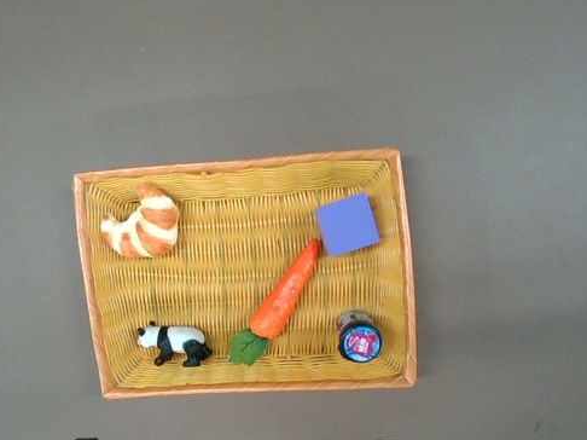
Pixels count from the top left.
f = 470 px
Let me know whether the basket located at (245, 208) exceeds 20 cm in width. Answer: yes
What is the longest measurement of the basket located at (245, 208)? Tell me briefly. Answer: In real life, the basket located at (245, 208) is about 40.0 cm long.
